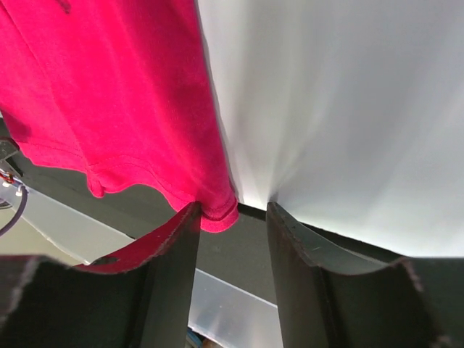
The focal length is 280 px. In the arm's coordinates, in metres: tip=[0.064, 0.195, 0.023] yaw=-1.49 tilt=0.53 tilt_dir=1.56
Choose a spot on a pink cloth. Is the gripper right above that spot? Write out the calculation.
Pink cloth: pixel (106, 99)
Spot straight below the gripper: (237, 201)
Gap right in the picture: about -0.070 m
Gap up in the picture: about 0.045 m
Picture right, in the arm's axes = (cos(yaw), sin(yaw)) = (cos(-1.49), sin(-1.49)) = (0.081, -0.997)
Picture up, in the arm's axes = (-sin(yaw), cos(yaw)) = (0.997, 0.081)
Move = gap right * picture right + gap up * picture up = -0.070 * (0.081, -0.997) + 0.045 * (0.997, 0.081) = (0.039, 0.073) m
New position = tip + move = (0.064, 0.195) + (0.039, 0.073) = (0.103, 0.268) m
Length of the move = sqrt(0.039^2 + 0.073^2) = 0.083 m
Lined up (within 0.02 m)? 0.083 >= 0.02, so no
